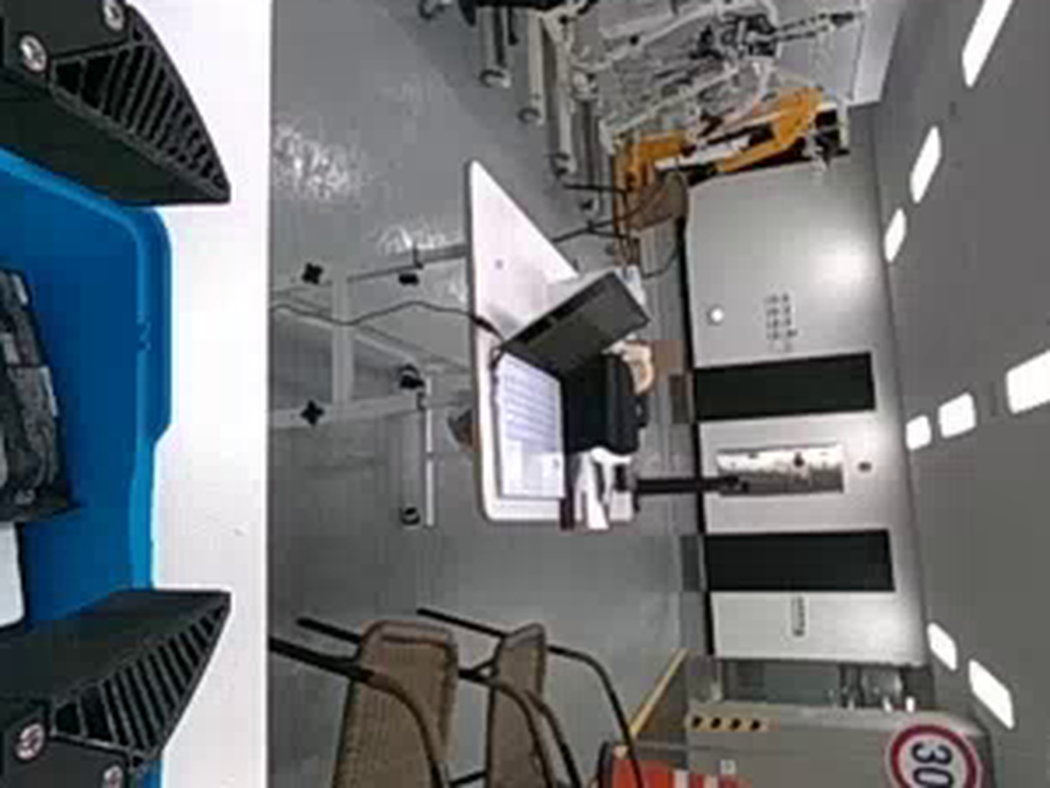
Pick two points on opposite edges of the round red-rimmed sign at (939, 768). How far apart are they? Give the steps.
True span ≈ 45.4 cm
Edges: (890, 768), (981, 768)
Apparent span = 981 - 890 = 91 px
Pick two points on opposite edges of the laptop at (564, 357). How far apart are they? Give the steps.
True span ≈ 38.6 cm
Edges: (503, 487), (605, 271)
Apparent span = sqrt((605 - 503)^2 + (487 - 271)^2) = 239 px
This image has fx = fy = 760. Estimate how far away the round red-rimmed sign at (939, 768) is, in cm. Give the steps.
Depth = focal length * true span / apparent span = 760 * 45.4 / 91 = 379.2 cm
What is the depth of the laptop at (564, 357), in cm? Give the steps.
Depth = focal length * true span / apparent span = 760 * 38.6 / 239 = 122.7 cm
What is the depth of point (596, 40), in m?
4.984
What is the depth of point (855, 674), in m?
8.275
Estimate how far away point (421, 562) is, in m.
2.524
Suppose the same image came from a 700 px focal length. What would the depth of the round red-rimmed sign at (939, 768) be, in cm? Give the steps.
Depth = focal length * true span / apparent span = 700 * 45.4 / 91 = 349.2 cm
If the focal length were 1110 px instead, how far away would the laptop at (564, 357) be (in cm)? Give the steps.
Depth = focal length * true span / apparent span = 1110 * 38.6 / 239 = 179.3 cm
